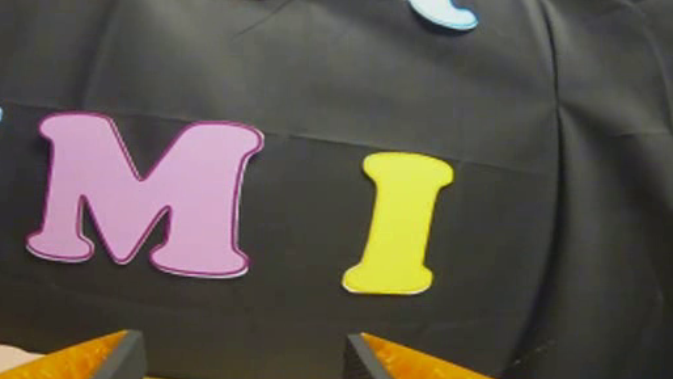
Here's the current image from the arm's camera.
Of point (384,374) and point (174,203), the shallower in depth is point (384,374).
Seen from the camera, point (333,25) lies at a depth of 63.5 centimetres.
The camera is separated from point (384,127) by 64.7 centimetres.
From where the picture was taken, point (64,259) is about 51.2 centimetres away.
